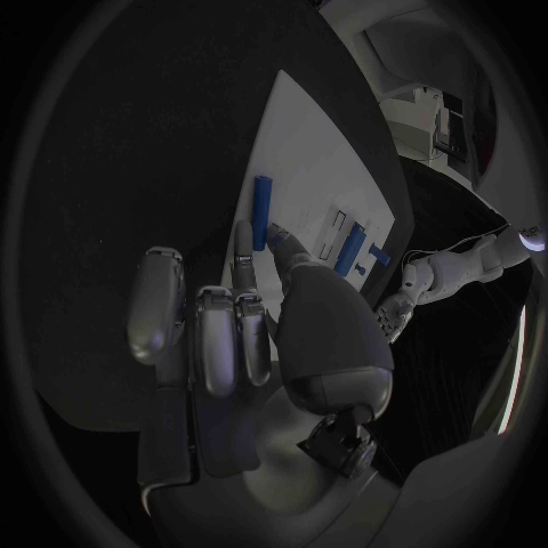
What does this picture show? A robot hand reaches toward a blue bar on a white sheet or board lying on a dark table, with more blue pieces nearby and another robot arm to the right.
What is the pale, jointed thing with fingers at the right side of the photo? Another robot arm and hand
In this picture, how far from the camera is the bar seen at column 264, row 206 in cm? About 11.6 cm
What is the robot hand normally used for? It is used for gripping and handling objects.
